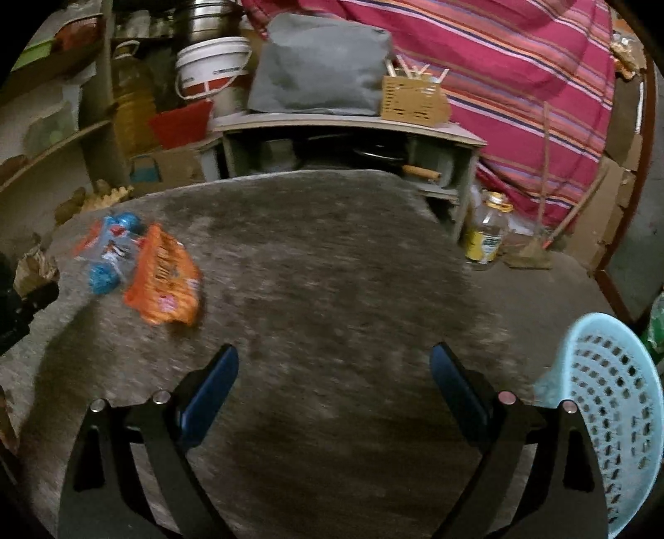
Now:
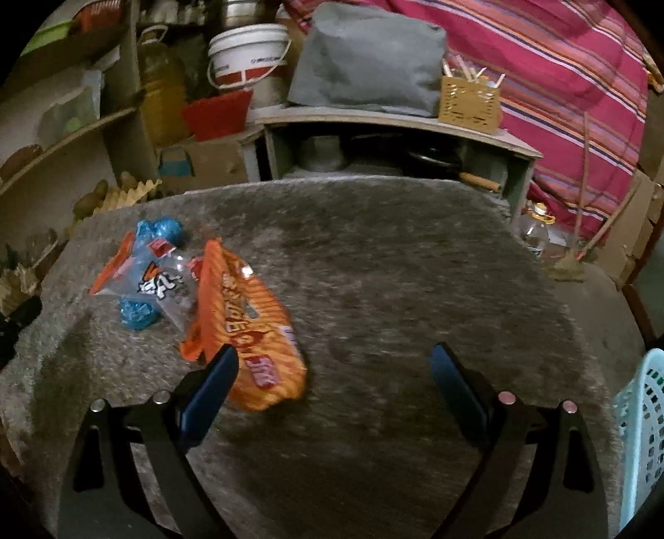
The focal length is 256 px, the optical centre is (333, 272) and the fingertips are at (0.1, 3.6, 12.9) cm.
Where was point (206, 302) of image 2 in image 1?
[144, 265]
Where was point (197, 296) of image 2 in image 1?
[138, 261]
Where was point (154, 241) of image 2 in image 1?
[113, 227]
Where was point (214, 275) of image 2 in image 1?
[152, 247]
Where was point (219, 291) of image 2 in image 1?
[154, 258]
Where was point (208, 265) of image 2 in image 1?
[149, 241]
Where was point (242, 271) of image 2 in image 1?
[175, 247]
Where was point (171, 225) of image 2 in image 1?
[130, 218]
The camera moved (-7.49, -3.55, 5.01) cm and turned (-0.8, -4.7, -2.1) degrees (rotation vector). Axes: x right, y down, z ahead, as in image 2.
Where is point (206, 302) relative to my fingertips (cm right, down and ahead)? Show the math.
Match in image 1: (144, 265)
Lens distortion: too large to triangulate
Depth by eye ~ 15.1 cm
Right of the camera ~ -8.2 cm
Down from the camera ~ 1.9 cm
From the fingertips = (right, down, depth) - fingertips = (-8.2, 1.9, 15.1) - (0.1, 3.6, 12.9) = (-8.3, -1.7, 2.2) cm
Between the fingers? no
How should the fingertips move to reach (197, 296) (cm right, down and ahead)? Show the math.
Match in image 1: (138, 261)
Lens distortion: too large to triangulate
Depth by eye ~ 15.2 cm
Right of the camera ~ -9.0 cm
Down from the camera ~ 1.6 cm
From the fingertips = (right, down, depth) - fingertips = (-9.0, 1.6, 15.2) - (0.1, 3.6, 12.9) = (-9.1, -2.0, 2.3) cm
Between the fingers? no
